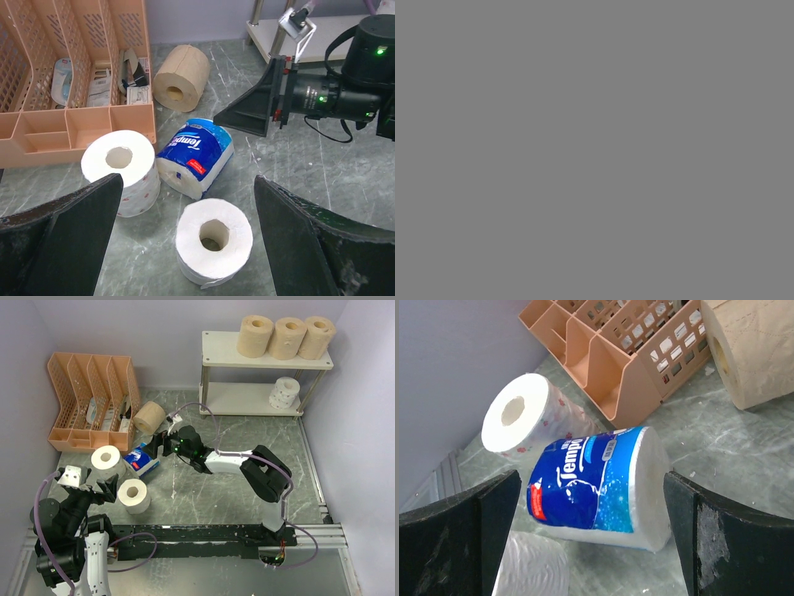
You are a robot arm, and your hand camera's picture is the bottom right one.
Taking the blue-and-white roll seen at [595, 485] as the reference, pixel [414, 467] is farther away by 34 centimeters.
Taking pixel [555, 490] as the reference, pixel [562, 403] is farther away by 7 centimeters.
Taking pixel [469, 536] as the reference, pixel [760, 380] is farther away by 11 centimeters.
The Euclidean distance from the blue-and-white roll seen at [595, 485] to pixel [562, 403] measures 12 centimeters.
